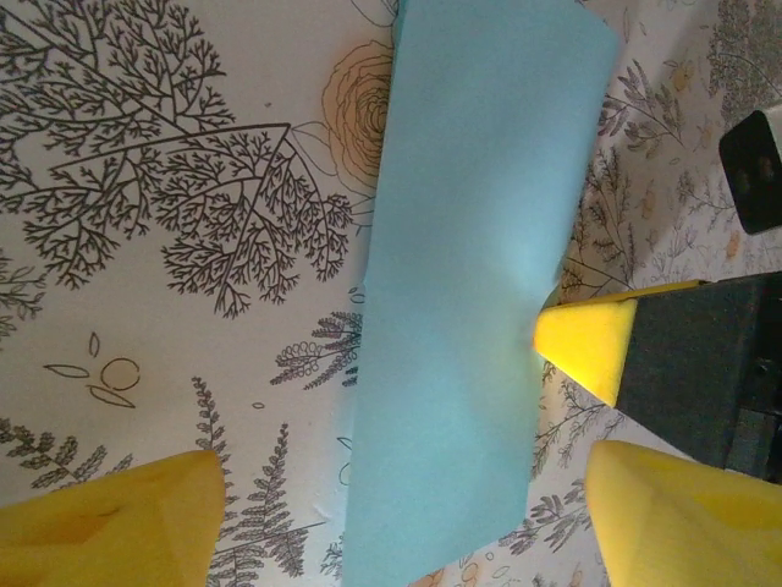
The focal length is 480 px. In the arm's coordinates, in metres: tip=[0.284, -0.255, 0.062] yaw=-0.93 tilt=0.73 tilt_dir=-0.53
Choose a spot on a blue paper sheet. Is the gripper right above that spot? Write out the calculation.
Blue paper sheet: at (501, 80)
Spot straight below the gripper: (294, 398)
Gap right in the picture ≈ 0.075 m
Gap up in the picture ≈ 0.090 m
Picture right, in the arm's axes = (cos(yaw), sin(yaw)) = (cos(-0.93), sin(-0.93)) = (0.598, -0.802)
Picture up, in the arm's axes = (-sin(yaw), cos(yaw)) = (0.802, 0.598)
Move = gap right × picture right + gap up × picture up = 0.075 × (0.598, -0.802) + 0.090 × (0.802, 0.598) = (0.117, -0.006) m
New position = tip + move = (0.284, -0.255) + (0.117, -0.006) = (0.401, -0.261) m
Distance to move = √(0.117² + (-0.006)²) = 0.117 m
Lined up (within 0.02 m)? 0.117 ≥ 0.02, so no
